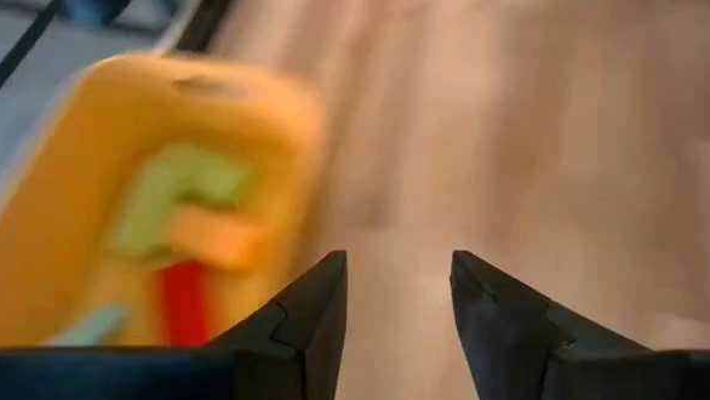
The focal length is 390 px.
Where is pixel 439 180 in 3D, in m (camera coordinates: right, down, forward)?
(0.059, -0.014, 0.273)

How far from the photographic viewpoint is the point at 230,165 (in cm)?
26.7

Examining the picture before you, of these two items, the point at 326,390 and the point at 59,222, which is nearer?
the point at 326,390

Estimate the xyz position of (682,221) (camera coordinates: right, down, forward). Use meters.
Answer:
(0.221, 0.014, 0.254)

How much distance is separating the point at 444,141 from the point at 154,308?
21.9 centimetres

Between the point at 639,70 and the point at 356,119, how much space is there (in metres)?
0.230

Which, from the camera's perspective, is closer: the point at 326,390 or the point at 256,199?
the point at 326,390

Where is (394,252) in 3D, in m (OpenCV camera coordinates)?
(0.026, 0.034, 0.254)

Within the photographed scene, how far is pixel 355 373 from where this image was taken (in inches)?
8.93

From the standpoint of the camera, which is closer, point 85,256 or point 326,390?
point 326,390

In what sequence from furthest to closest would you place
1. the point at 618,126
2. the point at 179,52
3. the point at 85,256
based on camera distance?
the point at 179,52, the point at 618,126, the point at 85,256

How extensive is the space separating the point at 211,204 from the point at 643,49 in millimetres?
358

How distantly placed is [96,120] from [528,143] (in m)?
0.281

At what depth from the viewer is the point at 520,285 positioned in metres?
0.081

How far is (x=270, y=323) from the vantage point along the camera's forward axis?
66mm

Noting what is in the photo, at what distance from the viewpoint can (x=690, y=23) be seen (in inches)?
12.65

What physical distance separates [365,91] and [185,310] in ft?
0.649

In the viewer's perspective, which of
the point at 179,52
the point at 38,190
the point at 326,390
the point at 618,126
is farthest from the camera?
the point at 179,52

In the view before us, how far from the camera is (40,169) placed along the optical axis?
204mm

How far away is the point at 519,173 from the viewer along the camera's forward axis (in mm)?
273

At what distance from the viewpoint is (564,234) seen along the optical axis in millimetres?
255

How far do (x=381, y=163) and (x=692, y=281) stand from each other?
21.4 cm

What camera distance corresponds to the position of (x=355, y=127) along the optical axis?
29.3cm
